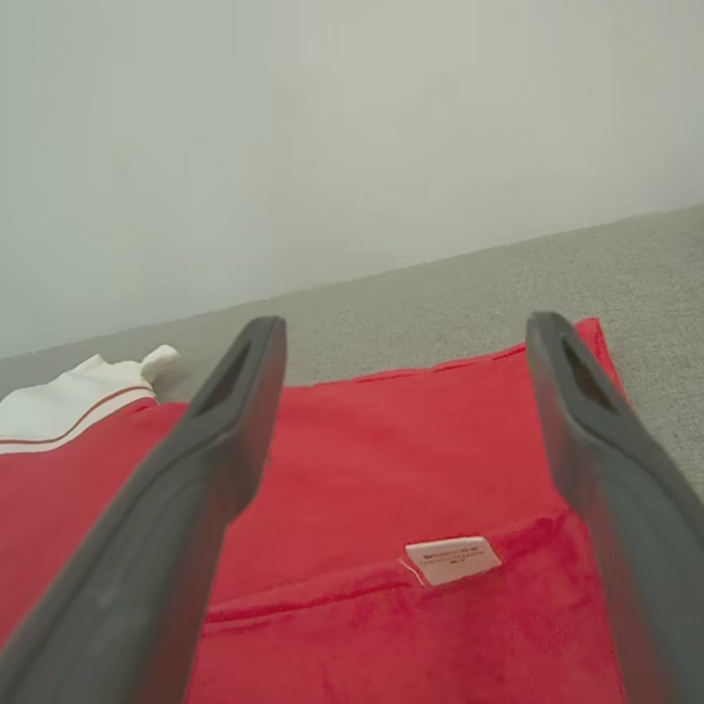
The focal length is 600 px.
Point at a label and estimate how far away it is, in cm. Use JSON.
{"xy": [456, 557], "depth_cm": 20.2}
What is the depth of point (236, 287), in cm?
72.1
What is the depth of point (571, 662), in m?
0.181
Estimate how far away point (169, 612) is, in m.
0.064
